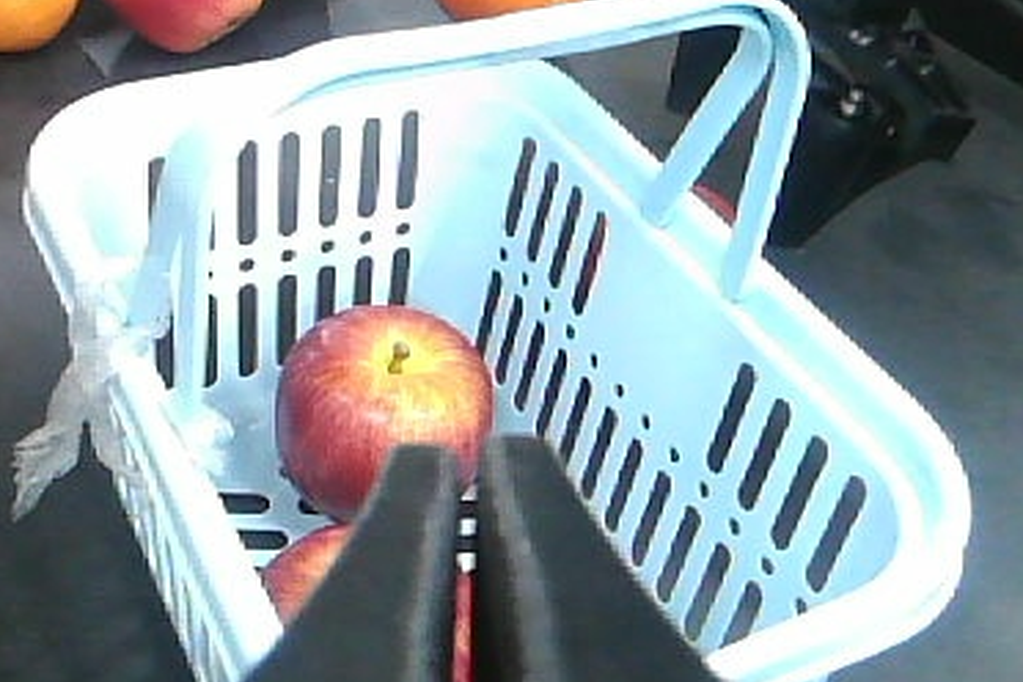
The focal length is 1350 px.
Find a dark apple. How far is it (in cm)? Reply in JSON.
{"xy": [380, 375], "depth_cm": 47.0}
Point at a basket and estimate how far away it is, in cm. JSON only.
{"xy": [435, 169], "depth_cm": 51.8}
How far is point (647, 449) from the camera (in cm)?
45.9
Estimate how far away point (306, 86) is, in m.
0.296
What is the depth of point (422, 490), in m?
0.104
